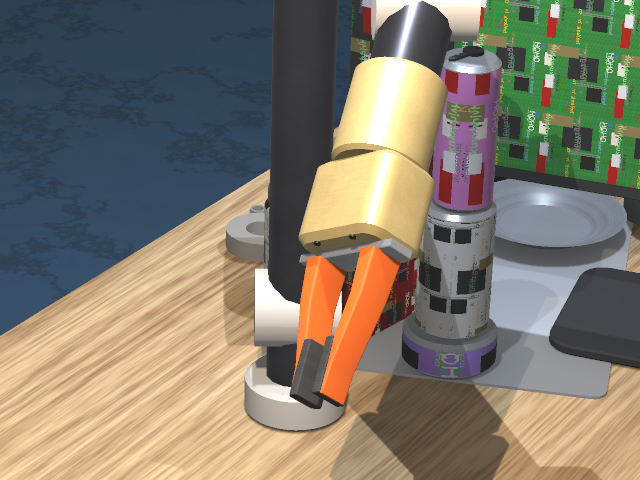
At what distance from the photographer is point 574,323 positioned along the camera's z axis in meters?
1.94

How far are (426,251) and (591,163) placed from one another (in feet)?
0.63

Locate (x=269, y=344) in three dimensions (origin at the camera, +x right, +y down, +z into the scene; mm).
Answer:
(-42, 87, 1765)

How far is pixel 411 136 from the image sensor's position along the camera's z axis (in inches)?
55.19

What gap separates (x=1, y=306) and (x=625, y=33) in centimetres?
166.3

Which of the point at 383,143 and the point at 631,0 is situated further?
the point at 631,0

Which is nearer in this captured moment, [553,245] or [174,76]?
[553,245]

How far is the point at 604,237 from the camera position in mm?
2088

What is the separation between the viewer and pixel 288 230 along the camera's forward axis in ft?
5.61

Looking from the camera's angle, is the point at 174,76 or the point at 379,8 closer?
the point at 379,8

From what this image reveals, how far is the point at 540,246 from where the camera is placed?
2093 mm

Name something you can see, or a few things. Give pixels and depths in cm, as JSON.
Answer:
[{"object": "can", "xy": [455, 273], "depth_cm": 182.3}, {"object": "plate", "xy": [554, 215], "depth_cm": 216.4}]

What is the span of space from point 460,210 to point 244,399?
246mm

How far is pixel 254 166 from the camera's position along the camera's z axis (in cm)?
379.8

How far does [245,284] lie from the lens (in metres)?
2.02

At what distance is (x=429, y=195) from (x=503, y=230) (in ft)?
2.43

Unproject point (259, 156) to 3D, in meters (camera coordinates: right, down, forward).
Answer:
(-0.110, -0.152, 3.838)

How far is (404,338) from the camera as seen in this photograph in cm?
187.8
